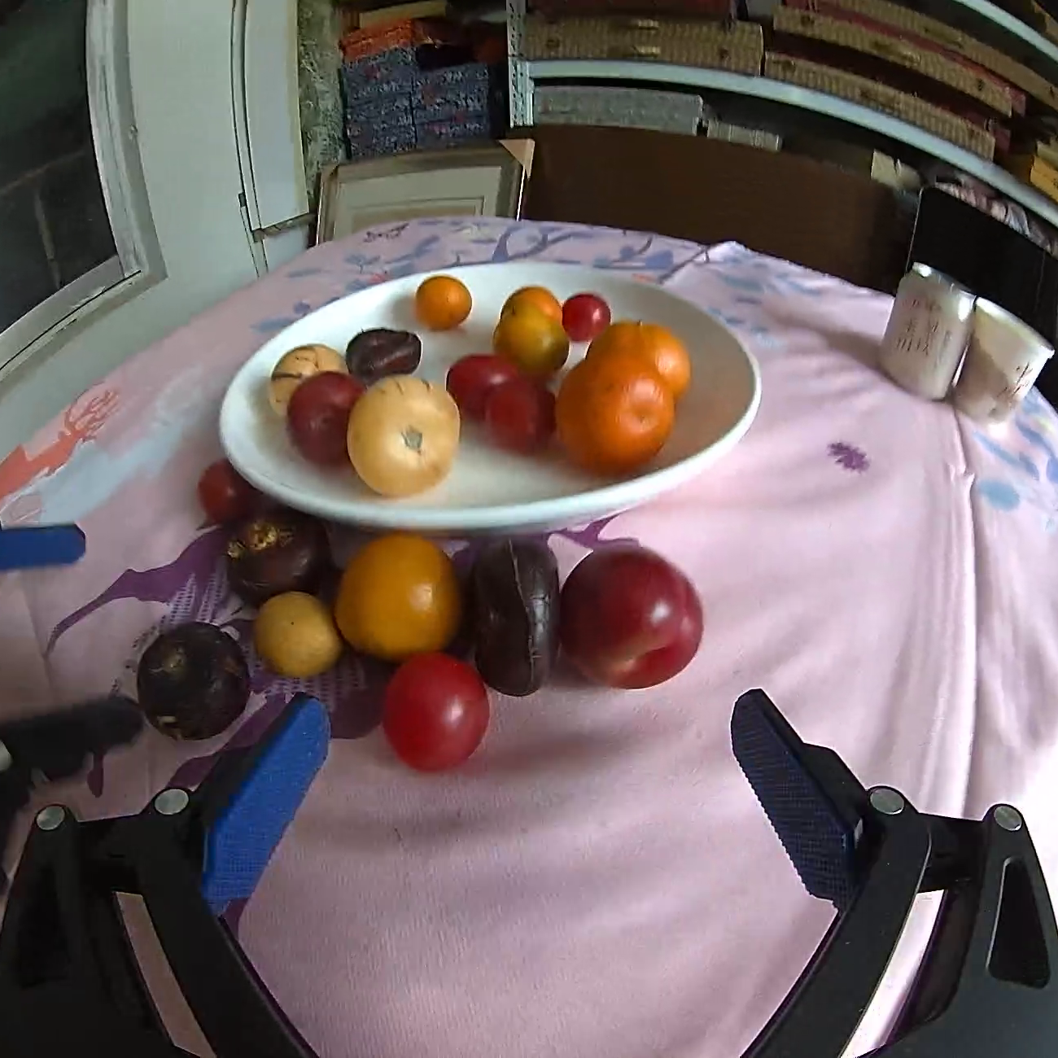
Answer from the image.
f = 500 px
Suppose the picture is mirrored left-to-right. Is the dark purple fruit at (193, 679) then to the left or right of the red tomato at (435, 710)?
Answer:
Right.
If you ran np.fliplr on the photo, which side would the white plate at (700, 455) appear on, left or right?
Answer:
Left.
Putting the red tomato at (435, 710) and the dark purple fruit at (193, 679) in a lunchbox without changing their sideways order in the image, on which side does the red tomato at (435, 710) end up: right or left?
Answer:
Right.
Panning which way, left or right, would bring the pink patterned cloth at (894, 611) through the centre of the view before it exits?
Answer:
Right.
